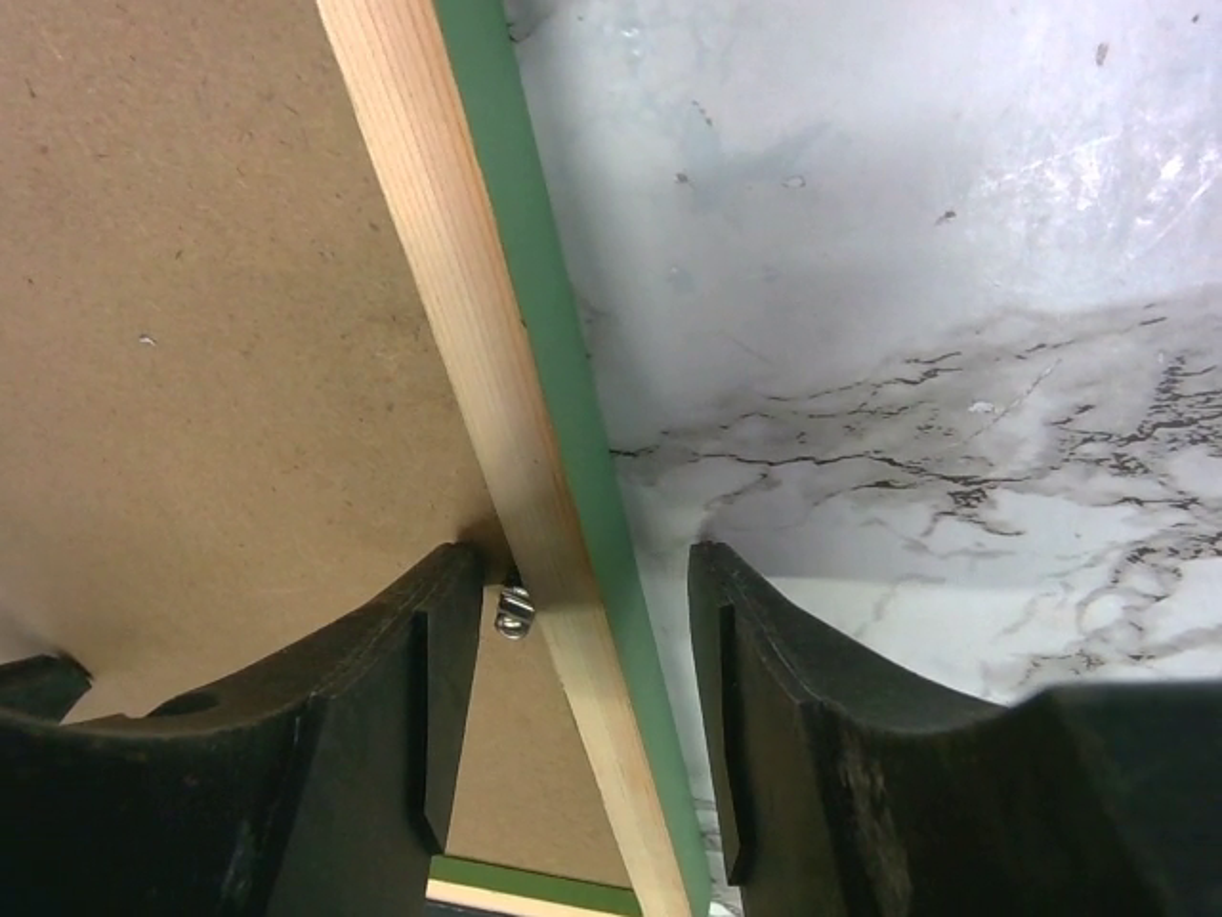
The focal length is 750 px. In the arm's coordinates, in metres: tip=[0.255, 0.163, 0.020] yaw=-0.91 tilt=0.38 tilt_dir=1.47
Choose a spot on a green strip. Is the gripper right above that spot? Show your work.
Green strip: at (566, 392)
Going straight down, the gripper lands at: (585, 561)
Offset right in the picture ≈ -0.002 m
Offset up in the picture ≈ 0.040 m
Picture right, in the arm's axes = (cos(yaw), sin(yaw)) = (cos(-0.91), sin(-0.91)) = (0.614, -0.790)
Picture up, in the arm's axes = (-sin(yaw), cos(yaw)) = (0.790, 0.614)
Move = offset right × picture right + offset up × picture up = -0.002 × (0.614, -0.790) + 0.040 × (0.790, 0.614) = (0.030, 0.026) m
Goal = tip + move = (0.255, 0.163) + (0.030, 0.026) = (0.285, 0.189) m
Length of the move = √(0.030² + 0.026²) = 0.040 m
Lined up (within 0.02 m)? 0.040 ≥ 0.02, so no
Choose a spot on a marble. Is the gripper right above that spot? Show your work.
Marble: at (892, 253)
Going straight down, the gripper lands at: (585, 561)
Offset right in the picture ≈ 0.046 m
Offset up in the picture ≈ 0.064 m
Picture right, in the arm's axes = (cos(yaw), sin(yaw)) = (cos(-0.91), sin(-0.91)) = (0.614, -0.790)
Picture up, in the arm's axes = (-sin(yaw), cos(yaw)) = (0.790, 0.614)
Move = offset right × picture right + offset up × picture up = 0.046 × (0.614, -0.790) + 0.064 × (0.790, 0.614) = (0.079, 0.003) m
Goal = tip + move = (0.255, 0.163) + (0.079, 0.003) = (0.334, 0.166) m
Length of the move = √(0.079² + 0.003²) = 0.079 m
Lined up (within 0.02 m)? 0.079 ≥ 0.02, so no
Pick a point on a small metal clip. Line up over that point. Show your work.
Small metal clip: at (510, 619)
Going straight down, the gripper lands at: (585, 561)
Offset right in the picture ≈ -0.018 m
Offset up in the picture ≈ -0.019 m
Picture right, in the arm's axes = (cos(yaw), sin(yaw)) = (cos(-0.91), sin(-0.91)) = (0.614, -0.790)
Picture up, in the arm's axes = (-sin(yaw), cos(yaw)) = (0.790, 0.614)
Move = offset right × picture right + offset up × picture up = -0.018 × (0.614, -0.790) + (-0.019) × (0.790, 0.614) = (-0.026, 0.003) m
Goal = tip + move = (0.255, 0.163) + (-0.026, 0.003) = (0.229, 0.166) m
Length of the move = √((-0.026)² + 0.003²) = 0.026 m
Lined up already (within 0.02 m)? 0.026 ≥ 0.02, so no
